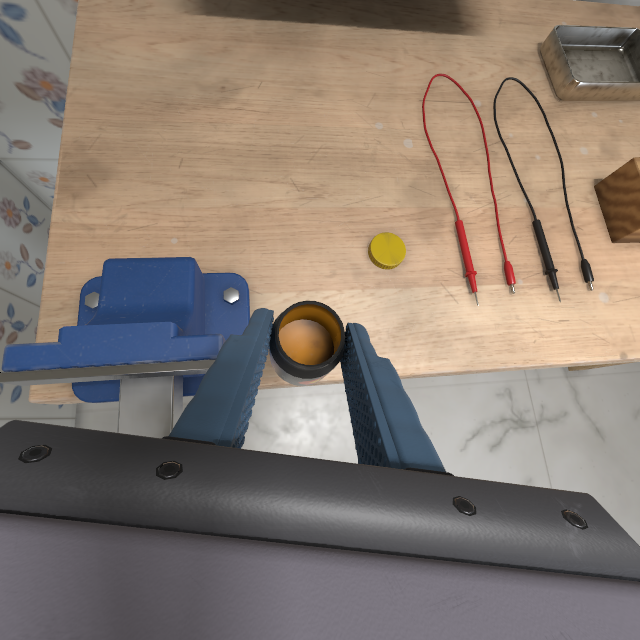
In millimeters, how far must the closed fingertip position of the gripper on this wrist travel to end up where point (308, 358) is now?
22

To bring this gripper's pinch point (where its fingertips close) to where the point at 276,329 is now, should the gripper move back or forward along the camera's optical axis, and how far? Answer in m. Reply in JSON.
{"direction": "back", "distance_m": 0.025}

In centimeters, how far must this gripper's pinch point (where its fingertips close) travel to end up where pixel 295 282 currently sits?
20.6

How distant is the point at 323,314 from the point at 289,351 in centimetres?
3.9

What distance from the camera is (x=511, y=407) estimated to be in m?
1.323

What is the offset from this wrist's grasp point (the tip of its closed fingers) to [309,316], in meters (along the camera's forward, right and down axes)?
(0.014, 0.001, -0.011)

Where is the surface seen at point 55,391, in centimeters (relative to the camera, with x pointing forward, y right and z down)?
(34.5, -25.9, 7.0)

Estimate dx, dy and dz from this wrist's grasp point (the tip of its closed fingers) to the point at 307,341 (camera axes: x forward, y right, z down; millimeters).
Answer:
(18, -1, 5)

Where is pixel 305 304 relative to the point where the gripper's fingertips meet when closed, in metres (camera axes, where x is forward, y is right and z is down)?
(-0.019, -0.001, -0.017)

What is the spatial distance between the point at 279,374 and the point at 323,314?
5.1cm

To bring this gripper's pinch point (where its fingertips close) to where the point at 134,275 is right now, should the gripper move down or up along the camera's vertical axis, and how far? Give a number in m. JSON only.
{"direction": "up", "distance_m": 0.048}

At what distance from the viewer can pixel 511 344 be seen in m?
0.421

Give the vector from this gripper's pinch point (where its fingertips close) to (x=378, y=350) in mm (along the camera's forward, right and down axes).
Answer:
(190, 73, 26)

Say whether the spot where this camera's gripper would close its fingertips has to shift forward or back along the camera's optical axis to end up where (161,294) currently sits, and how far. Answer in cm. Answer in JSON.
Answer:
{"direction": "forward", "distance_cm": 10.1}

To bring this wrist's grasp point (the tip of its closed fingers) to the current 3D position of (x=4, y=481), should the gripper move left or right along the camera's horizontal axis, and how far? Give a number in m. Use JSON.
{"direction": "left", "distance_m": 0.045}

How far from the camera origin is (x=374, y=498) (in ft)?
0.226

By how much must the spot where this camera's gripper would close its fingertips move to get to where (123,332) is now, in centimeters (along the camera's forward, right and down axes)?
(3.9, -13.1, 0.0)

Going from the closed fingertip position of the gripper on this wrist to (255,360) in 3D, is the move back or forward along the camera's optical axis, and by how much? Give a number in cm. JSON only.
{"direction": "back", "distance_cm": 6.9}

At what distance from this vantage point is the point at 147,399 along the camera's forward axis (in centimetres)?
29.6

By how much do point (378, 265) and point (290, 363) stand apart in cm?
26.9
